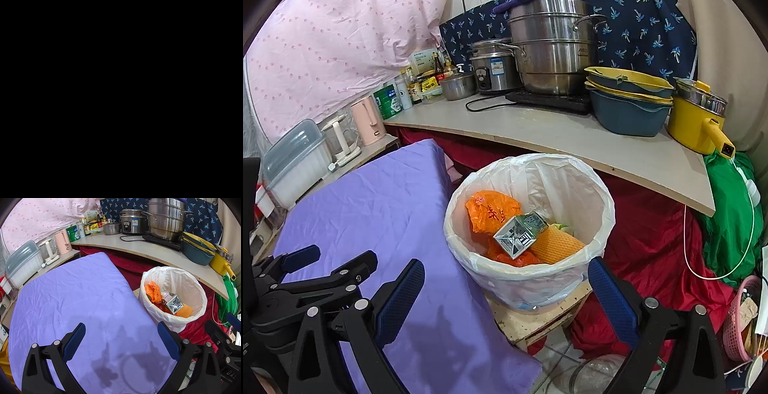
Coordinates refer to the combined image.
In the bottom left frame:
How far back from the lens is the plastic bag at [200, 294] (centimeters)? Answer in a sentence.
Along the camera's viewing axis, the plastic bag at [200, 294] is 25.0 centimeters out.

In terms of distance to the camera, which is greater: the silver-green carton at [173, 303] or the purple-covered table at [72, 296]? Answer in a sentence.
Out of the silver-green carton at [173, 303] and the purple-covered table at [72, 296], the one further from the camera is the purple-covered table.

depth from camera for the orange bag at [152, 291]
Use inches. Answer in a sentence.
From where the picture was taken, the orange bag at [152, 291] is about 11.8 inches away.

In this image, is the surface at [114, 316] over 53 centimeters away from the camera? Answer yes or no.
No

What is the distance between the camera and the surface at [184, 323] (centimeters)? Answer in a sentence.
Looking through the camera, the surface at [184, 323] is about 19.2 centimeters away.

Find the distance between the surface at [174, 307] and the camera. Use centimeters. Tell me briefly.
The surface at [174, 307] is at a depth of 25.0 centimeters.

